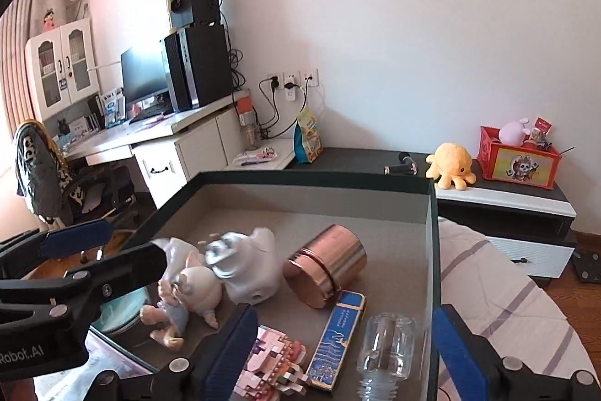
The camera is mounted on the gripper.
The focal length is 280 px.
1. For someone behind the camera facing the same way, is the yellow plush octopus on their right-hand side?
Yes.
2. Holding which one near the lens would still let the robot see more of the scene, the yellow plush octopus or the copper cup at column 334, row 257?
The copper cup.
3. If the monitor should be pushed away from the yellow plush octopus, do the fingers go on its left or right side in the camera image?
Right.
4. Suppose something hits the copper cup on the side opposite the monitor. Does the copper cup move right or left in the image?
Left.
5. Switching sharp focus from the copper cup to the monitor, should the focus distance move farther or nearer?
Farther.
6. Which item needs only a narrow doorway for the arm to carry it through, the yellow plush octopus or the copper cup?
The copper cup.
